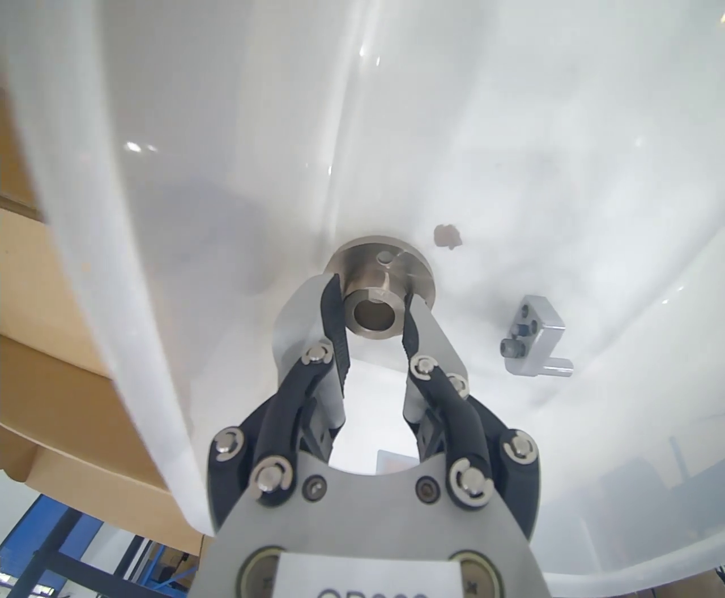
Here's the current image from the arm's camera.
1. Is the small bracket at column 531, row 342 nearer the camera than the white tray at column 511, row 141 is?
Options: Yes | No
No
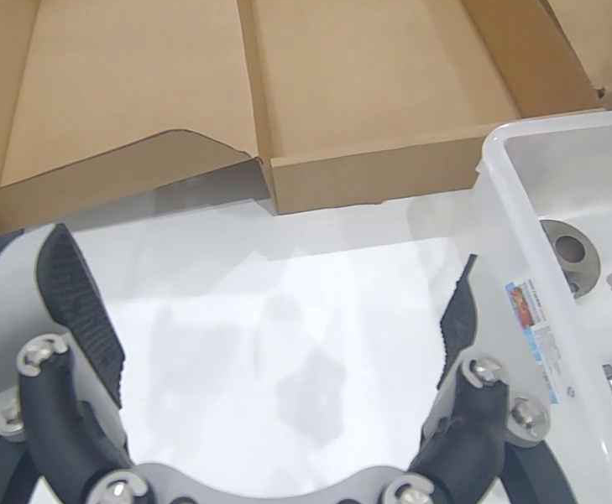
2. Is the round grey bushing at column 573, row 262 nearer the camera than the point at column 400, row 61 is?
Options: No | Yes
Yes
